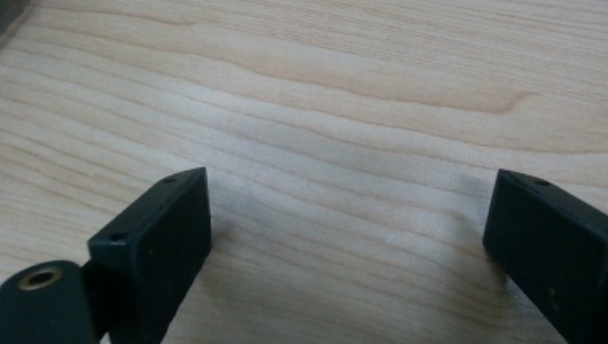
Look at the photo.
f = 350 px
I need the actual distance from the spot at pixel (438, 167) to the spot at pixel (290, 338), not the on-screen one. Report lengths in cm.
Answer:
Just about 6.8 cm.
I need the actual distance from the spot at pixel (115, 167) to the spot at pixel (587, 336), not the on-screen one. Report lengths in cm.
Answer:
Just about 12.8 cm.
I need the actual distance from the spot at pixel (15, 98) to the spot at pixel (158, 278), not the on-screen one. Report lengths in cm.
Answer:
Just about 11.2 cm.
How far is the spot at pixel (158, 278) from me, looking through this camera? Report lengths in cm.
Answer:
The camera is 6.6 cm from the spot at pixel (158, 278).
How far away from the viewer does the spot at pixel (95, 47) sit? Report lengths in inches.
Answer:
Estimated at 5.6 in.
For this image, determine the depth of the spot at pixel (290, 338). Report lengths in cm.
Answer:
I'd say 8.9 cm.
